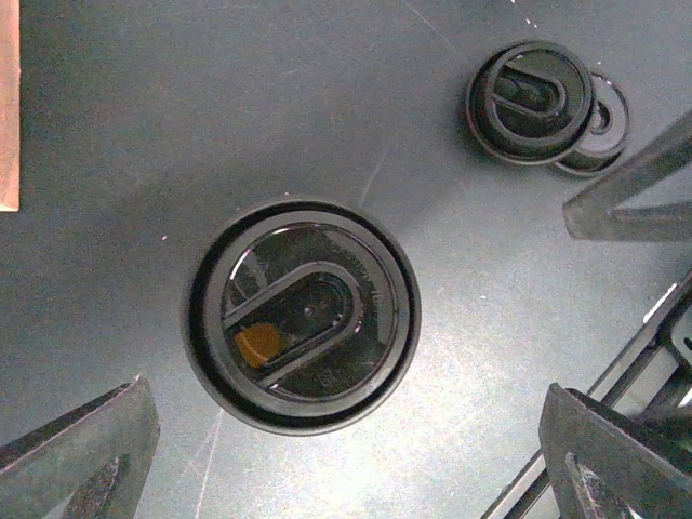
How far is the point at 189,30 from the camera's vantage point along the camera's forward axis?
0.274 m

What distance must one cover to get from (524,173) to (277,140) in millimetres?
181

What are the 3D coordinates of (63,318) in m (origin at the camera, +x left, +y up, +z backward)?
(0.162, -0.032, -0.239)

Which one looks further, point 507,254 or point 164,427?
point 507,254

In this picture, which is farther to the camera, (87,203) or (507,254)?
(507,254)

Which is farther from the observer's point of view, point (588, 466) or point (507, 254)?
point (507, 254)

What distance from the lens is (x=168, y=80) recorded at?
267 mm

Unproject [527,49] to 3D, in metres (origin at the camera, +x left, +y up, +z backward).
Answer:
(-0.121, 0.143, -0.282)

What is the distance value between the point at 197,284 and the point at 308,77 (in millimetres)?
193

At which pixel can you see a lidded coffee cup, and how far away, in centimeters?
(303, 314), 14.9 centimeters

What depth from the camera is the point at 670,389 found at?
31.3cm

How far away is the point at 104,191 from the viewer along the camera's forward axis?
0.252 meters

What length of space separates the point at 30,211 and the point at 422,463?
0.281m

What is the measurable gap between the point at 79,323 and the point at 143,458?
18.7cm

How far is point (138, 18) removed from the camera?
0.878 ft

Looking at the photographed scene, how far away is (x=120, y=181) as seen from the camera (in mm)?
254

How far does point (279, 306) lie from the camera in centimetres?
14.7

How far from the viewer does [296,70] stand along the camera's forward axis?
28.5 centimetres
